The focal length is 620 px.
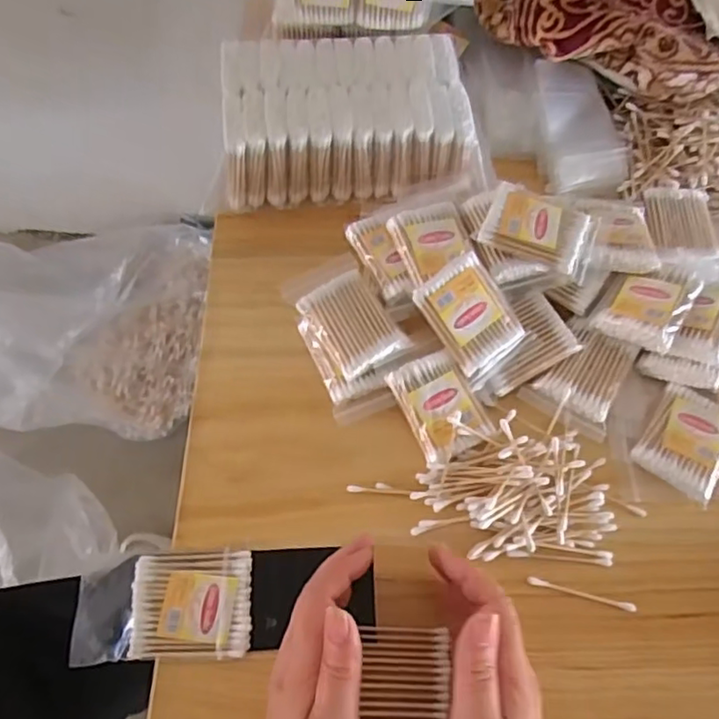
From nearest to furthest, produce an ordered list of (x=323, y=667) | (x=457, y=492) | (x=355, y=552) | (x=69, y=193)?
(x=323, y=667) → (x=355, y=552) → (x=457, y=492) → (x=69, y=193)

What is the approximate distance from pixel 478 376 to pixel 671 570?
0.603 feet

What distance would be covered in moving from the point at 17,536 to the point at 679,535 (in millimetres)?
754

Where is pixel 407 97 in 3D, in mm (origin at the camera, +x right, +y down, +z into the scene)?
(38, -209, 491)

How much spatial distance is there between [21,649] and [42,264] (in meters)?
0.513

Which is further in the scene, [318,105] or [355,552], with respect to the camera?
[318,105]

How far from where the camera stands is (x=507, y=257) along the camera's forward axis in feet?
1.535

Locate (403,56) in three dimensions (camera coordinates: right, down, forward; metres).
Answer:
(0.037, -0.251, 0.511)

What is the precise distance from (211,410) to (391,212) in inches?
8.26

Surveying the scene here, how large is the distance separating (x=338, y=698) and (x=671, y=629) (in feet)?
0.773

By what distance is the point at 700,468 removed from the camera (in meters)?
0.436

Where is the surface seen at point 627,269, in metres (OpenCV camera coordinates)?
(0.205, -0.069, 0.472)

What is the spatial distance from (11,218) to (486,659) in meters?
1.144

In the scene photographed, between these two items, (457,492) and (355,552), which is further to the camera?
(457,492)

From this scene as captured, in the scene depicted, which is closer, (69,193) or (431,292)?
(431,292)

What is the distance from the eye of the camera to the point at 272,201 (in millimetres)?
529

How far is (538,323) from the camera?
46.8 cm

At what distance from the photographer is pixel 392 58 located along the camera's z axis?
1.672 feet

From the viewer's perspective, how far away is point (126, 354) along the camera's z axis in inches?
35.43

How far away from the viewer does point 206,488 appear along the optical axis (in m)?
0.431

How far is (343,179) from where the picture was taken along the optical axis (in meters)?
0.521

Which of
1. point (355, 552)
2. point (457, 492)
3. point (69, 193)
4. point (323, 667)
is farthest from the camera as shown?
point (69, 193)

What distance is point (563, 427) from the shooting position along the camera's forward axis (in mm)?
453
